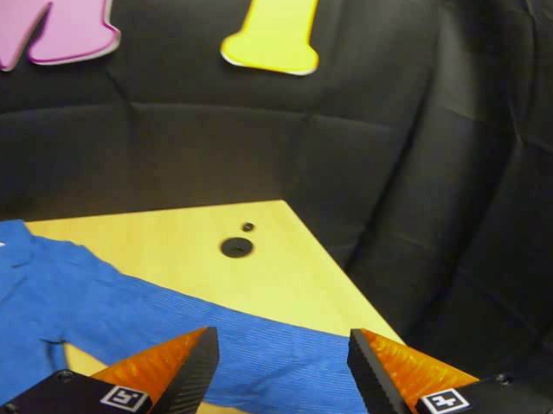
depth from camera for the point at column 241, row 306
Approximately 25.6 cm.

I'd like the distance from the camera to the point at column 272, row 16.
Approximately 27.9 cm.

Can you tell if the yellow wooden tabletop at column 209, row 245 is more than 50 cm away from the camera?
No.

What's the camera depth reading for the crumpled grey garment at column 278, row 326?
Not in the image.

